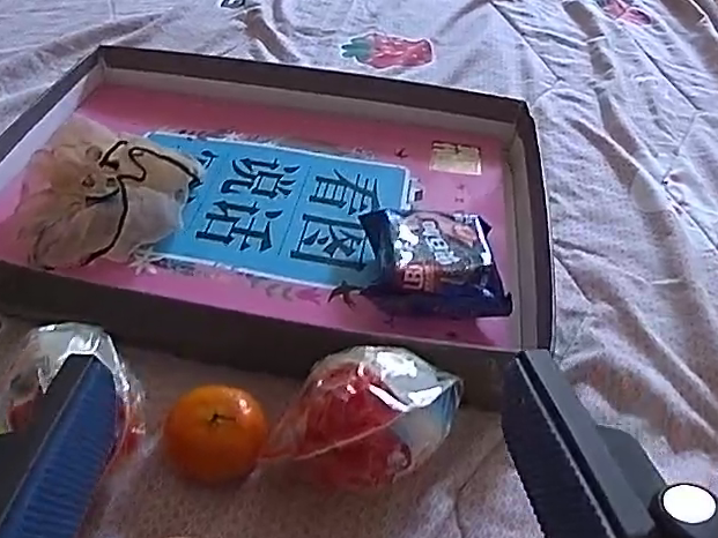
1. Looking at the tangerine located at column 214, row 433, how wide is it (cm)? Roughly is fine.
4 cm.
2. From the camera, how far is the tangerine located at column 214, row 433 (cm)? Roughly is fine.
24 cm.
